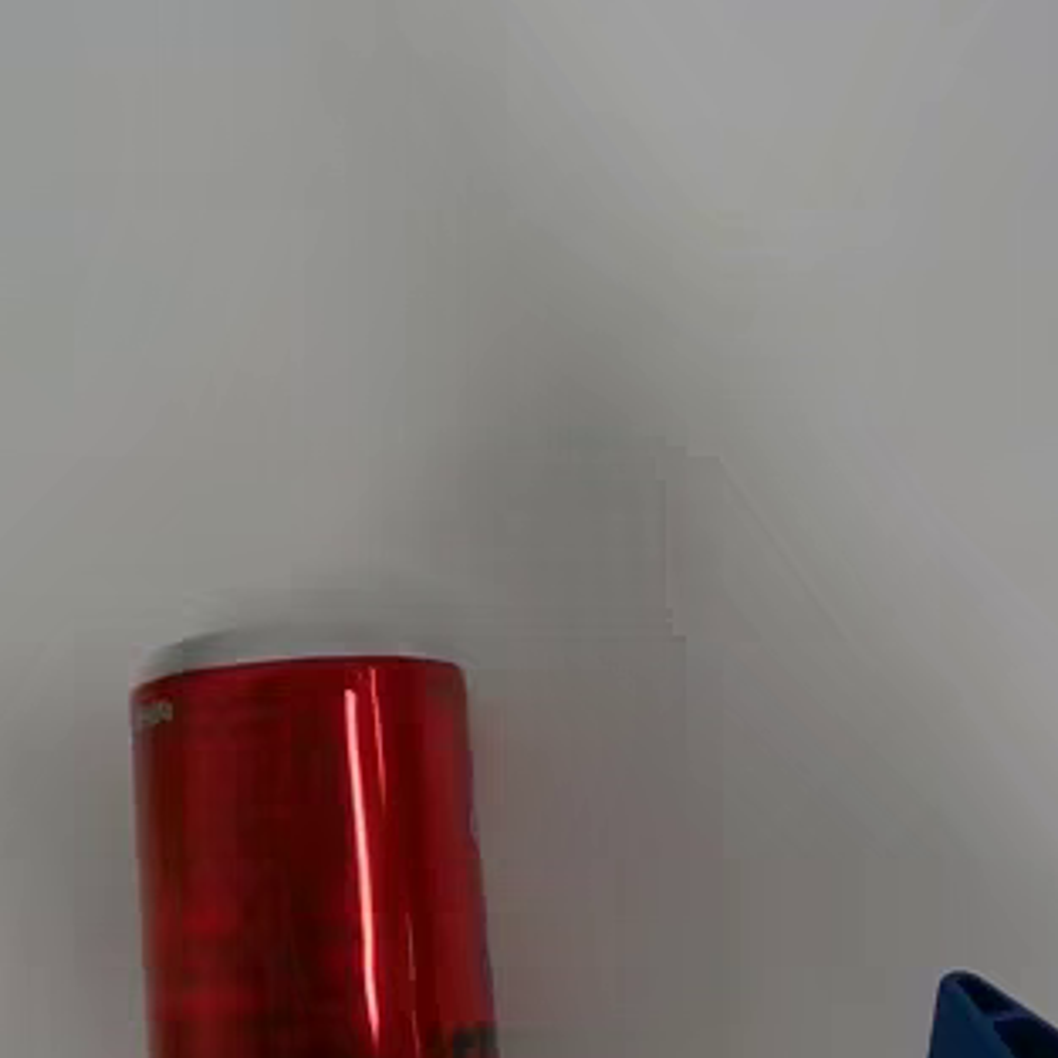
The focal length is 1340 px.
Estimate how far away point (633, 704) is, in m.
0.23
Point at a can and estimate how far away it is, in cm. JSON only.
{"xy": [322, 1019], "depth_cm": 17.9}
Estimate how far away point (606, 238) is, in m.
0.24
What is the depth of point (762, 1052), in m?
0.21
